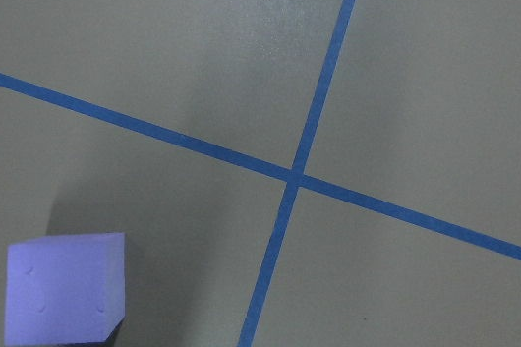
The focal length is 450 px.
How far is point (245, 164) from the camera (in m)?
0.36
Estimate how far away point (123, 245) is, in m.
0.34
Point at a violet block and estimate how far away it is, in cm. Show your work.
Position in the image: (66, 278)
Edges: (7, 289), (124, 289)
Size in the image = 124 − 7 = 117 px
True size ≈ 7.8 cm
Depth = focal length × true size / size in the image = 450 × 7.8 / 117 = 30.0 cm
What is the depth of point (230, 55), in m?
0.38
